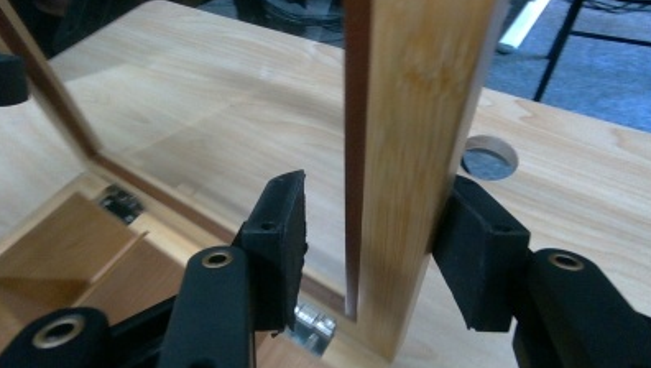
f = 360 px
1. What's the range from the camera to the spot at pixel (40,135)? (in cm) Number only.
39.2
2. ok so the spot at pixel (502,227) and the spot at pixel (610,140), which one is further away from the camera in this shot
spot at pixel (610,140)
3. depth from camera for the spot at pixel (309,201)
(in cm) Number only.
29.4
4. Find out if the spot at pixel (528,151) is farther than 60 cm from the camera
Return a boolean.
false
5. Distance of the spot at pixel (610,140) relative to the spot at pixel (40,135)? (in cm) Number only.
55.7
